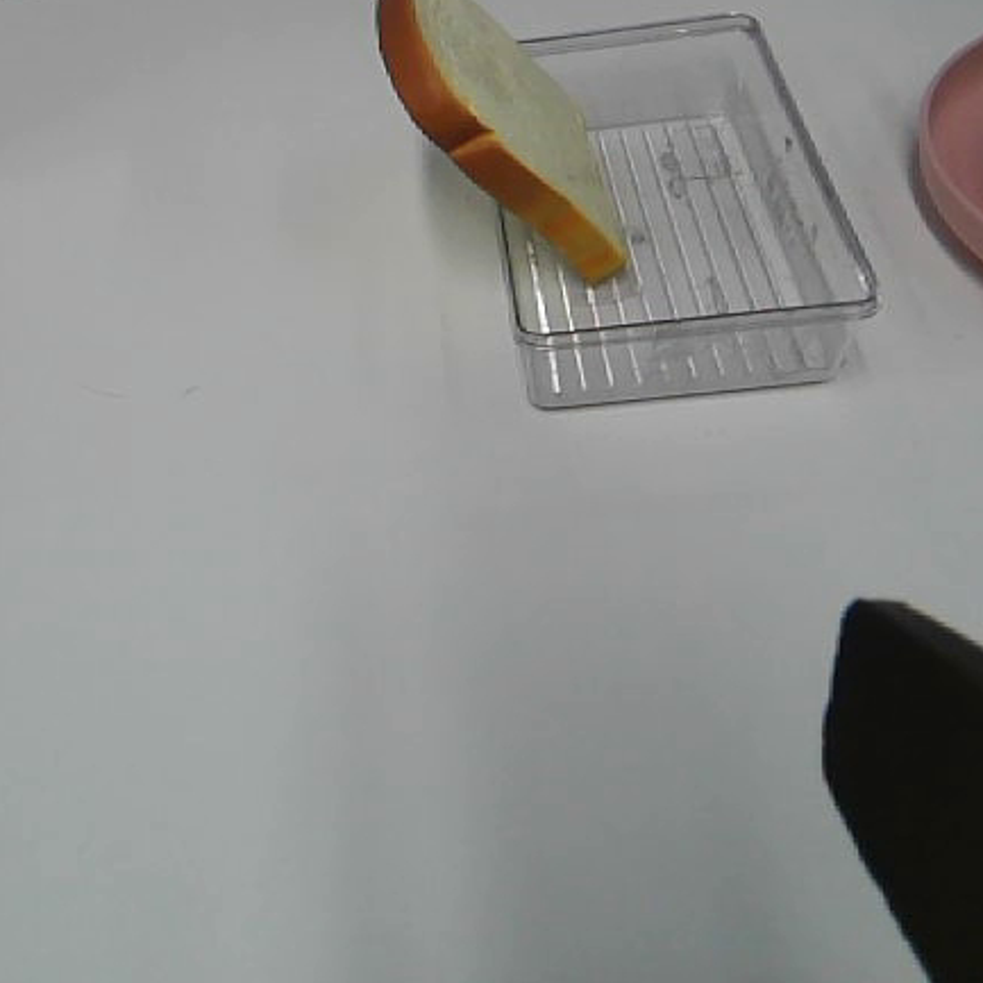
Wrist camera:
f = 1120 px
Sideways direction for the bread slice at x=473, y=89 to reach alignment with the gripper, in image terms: left.
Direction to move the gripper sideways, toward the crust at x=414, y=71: right.
